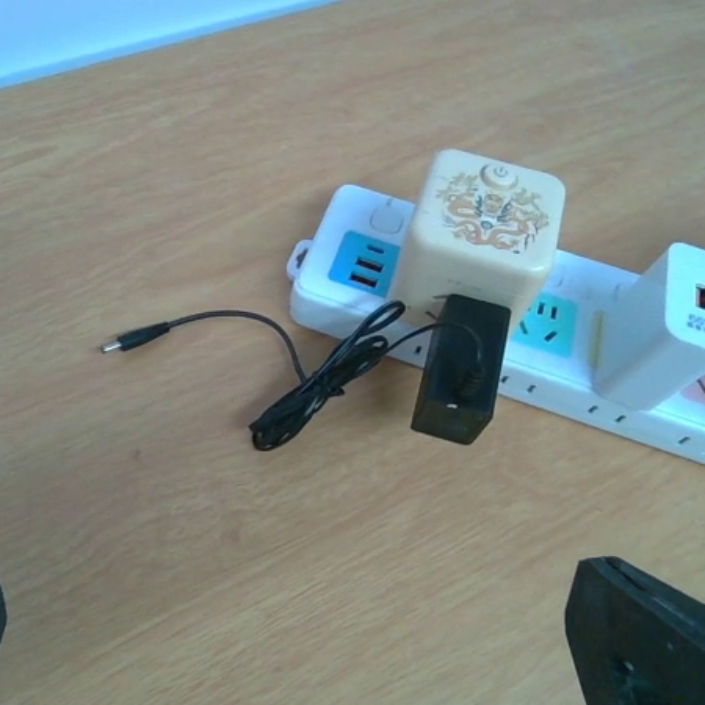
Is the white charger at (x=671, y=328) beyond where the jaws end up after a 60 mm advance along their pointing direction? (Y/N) Y
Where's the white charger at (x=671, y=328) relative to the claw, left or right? right
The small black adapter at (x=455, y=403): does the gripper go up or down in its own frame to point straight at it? down
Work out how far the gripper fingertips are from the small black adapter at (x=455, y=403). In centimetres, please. 14.9 cm
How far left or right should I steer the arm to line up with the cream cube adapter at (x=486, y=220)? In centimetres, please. right by 7.7 cm
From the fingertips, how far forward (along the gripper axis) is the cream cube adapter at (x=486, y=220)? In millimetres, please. 171 mm
